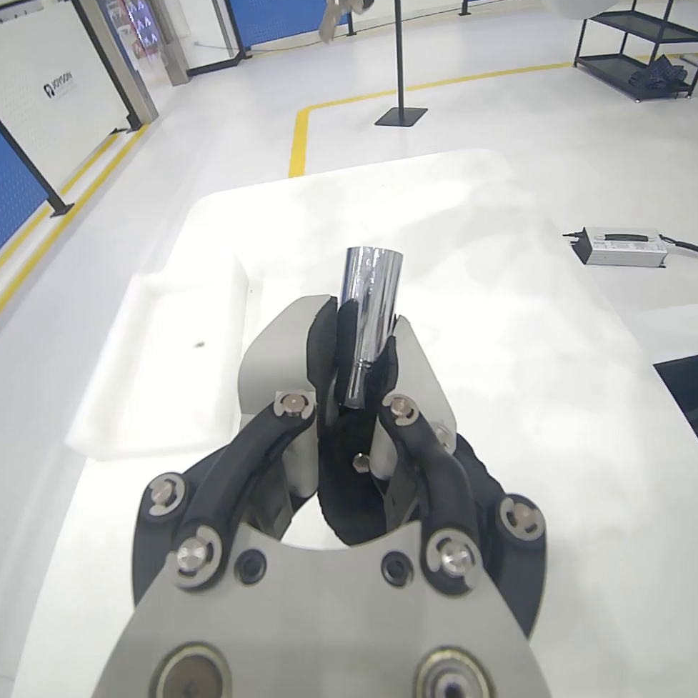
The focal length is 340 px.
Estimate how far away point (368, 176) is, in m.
0.639
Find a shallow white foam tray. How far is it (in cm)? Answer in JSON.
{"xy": [163, 387], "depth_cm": 39.5}
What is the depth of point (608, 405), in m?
0.307
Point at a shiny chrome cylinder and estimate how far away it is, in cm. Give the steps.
Position in the image: (372, 269)
Edges: (355, 408), (375, 248)
Apparent size = sqrt((375 - 355)**2 + (408 - 248)**2) = 161 px
Real size ~ 5.2 cm
Distance from the camera = focal length * real size / apparent size = 340 * 5.2 / 161 = 11.0 cm
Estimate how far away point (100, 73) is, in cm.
287.7
